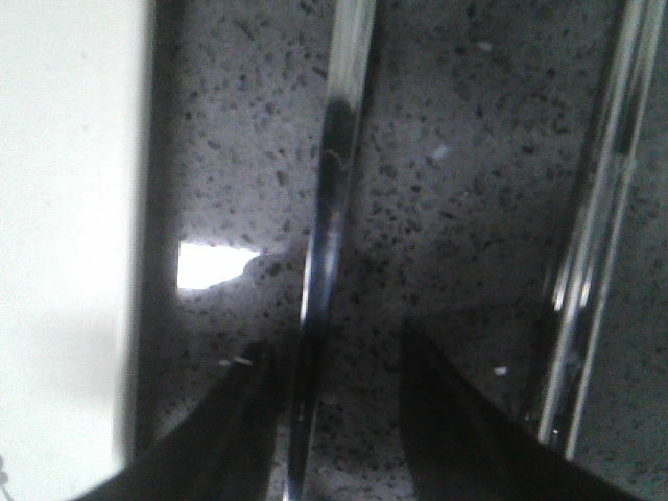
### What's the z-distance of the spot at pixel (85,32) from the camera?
11 cm

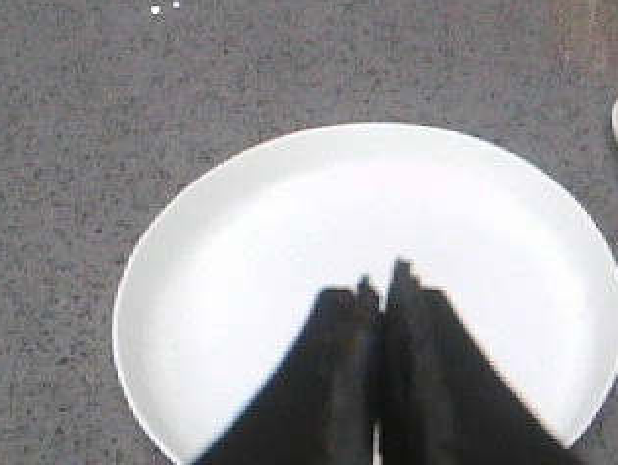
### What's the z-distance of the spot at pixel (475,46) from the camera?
49 cm

